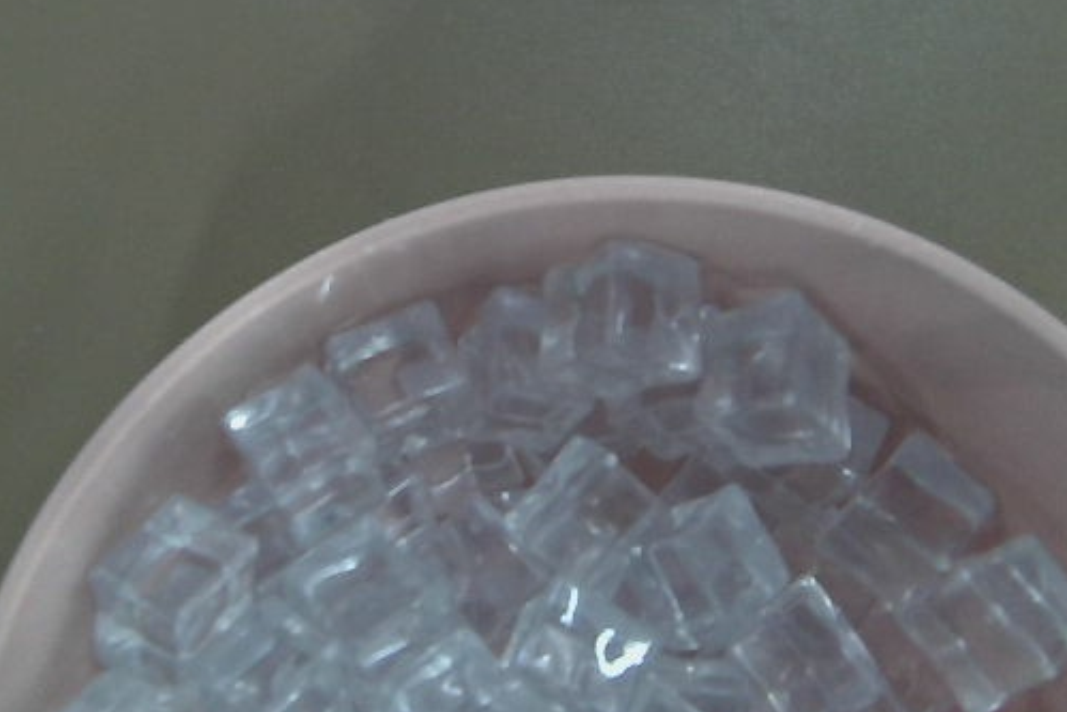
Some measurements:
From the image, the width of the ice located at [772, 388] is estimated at 2.6 cm.
